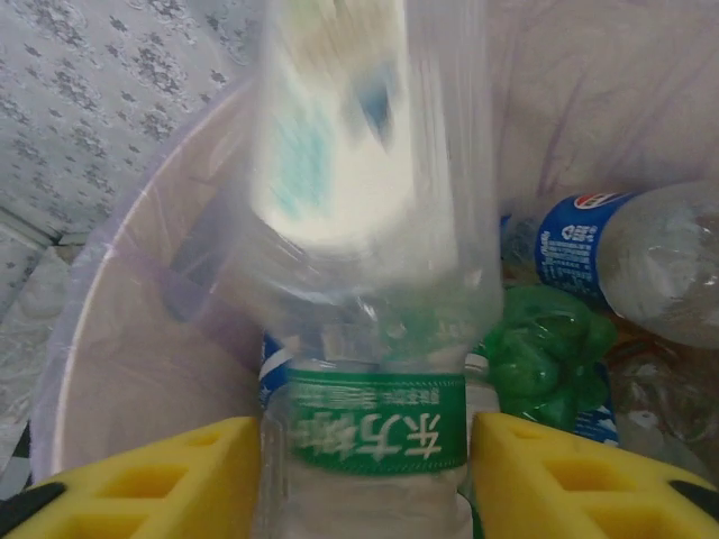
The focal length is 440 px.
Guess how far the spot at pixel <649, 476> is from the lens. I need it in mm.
64
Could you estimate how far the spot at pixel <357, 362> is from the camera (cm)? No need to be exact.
9
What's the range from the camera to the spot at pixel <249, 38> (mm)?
355
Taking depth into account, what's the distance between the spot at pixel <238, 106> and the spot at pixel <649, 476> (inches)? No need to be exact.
7
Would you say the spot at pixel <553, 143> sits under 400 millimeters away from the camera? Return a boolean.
True
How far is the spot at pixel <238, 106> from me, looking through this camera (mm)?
190
